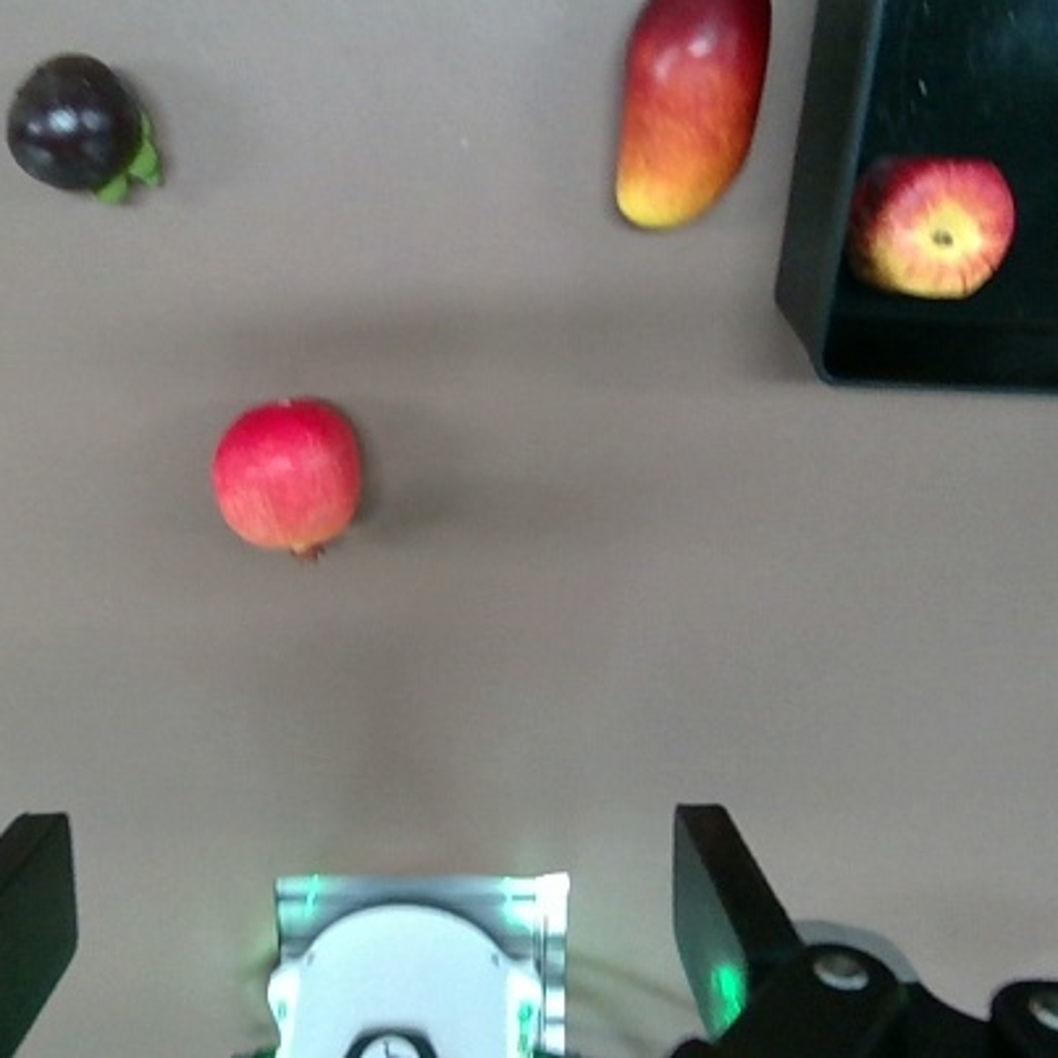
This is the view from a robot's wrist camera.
> Up or down: where is the pomegranate in the image relative to the purple fruit at 77,124?
down
> I'm curious, is the pomegranate narrower than 14 cm? Answer yes or no.
yes
> From the pomegranate at 290,471 to the mango at 694,90: what is the 3D move in camera-relative left/right, up/down and forward/back? Measure in centimeters.
right: 18.5 cm; up: 16.7 cm; back: 5.9 cm
> quick one: does the pomegranate move right or left to get to the box at 830,203?
right
> Can you tell me if the box at 830,203 is right or left of the purple fruit at 77,124 in this shot?
right
